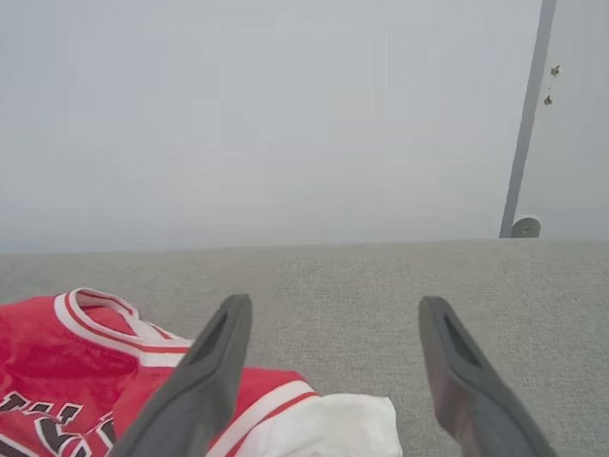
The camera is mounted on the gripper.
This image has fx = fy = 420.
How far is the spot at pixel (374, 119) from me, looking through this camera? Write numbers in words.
Fifty-three centimetres
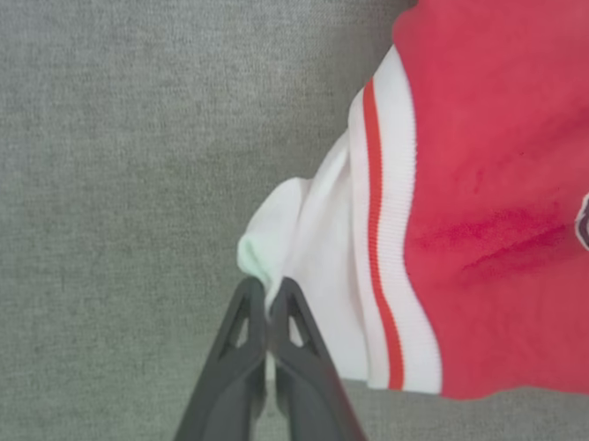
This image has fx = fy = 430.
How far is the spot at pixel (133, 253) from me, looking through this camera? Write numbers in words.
Seventeen centimetres
